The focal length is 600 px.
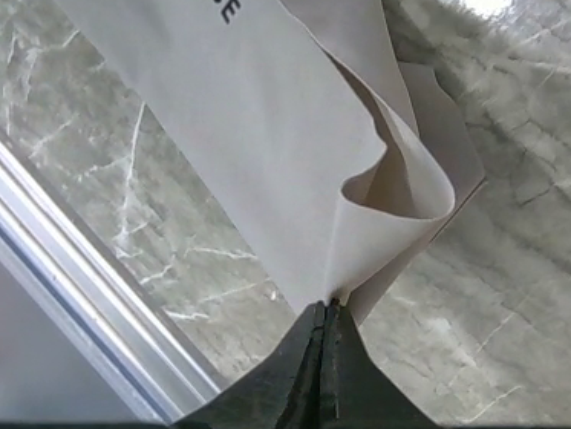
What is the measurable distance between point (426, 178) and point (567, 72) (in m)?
0.050

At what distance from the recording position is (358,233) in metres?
0.143

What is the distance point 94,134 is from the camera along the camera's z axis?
29.1cm

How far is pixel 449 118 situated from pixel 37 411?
42.0 cm

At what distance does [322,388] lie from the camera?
0.093 m

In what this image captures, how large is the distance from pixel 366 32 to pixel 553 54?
5.1cm

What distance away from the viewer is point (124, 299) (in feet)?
1.106

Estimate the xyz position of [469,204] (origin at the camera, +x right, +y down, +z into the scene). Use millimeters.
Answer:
(58, -3, 185)

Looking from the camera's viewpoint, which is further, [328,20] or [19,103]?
[19,103]

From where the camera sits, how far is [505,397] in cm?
20.5

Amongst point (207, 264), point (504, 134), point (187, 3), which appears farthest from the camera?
point (207, 264)

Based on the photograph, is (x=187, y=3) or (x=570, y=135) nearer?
(x=570, y=135)

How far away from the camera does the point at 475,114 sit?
17.3 cm

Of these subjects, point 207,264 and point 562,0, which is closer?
point 562,0

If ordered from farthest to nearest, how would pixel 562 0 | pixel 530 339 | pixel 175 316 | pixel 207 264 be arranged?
1. pixel 175 316
2. pixel 207 264
3. pixel 530 339
4. pixel 562 0

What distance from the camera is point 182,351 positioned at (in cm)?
32.2

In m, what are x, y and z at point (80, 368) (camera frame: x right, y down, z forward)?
(-0.132, 0.100, 0.400)

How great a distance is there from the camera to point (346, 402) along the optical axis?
0.084m

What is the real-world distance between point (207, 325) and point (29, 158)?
133mm

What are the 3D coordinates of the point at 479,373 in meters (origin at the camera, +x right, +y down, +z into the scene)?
(0.070, 0.057, 0.208)

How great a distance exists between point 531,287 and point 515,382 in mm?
40

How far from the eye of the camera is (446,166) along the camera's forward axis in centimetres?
17.5

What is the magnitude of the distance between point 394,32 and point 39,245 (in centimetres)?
26.9
